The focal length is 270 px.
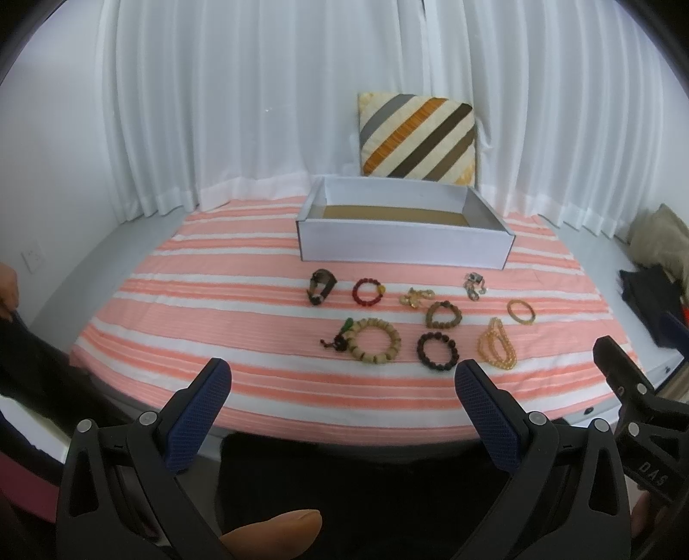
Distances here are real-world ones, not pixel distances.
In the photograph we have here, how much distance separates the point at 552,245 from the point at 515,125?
40.8 cm

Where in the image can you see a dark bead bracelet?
[438, 351]

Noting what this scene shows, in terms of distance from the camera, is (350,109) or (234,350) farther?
(350,109)

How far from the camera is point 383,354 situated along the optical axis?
15.47 inches

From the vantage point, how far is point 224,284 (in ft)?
1.742

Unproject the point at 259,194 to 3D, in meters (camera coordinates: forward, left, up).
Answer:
(0.858, 0.288, 0.317)

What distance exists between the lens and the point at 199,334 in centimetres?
42.1

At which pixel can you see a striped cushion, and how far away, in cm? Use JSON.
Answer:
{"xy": [418, 136], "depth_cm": 69.1}

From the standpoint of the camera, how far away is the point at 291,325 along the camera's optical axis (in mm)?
445

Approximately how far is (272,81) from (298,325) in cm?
71.5

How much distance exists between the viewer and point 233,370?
1.210 feet

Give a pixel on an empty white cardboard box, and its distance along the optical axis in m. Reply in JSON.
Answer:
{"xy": [403, 248], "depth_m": 0.549}

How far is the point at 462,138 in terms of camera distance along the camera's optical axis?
0.693 metres

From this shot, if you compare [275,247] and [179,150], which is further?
[179,150]

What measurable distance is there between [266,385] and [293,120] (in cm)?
74.8

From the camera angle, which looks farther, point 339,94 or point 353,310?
point 339,94

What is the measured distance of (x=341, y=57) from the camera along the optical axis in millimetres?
577

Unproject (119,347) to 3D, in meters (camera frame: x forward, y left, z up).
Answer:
(0.377, 0.440, -0.124)

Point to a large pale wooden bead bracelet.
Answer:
(373, 341)

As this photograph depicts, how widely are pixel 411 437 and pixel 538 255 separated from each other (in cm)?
64.3

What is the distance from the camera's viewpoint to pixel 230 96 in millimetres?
627

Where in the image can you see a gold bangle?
(521, 311)

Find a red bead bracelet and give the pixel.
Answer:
(368,292)
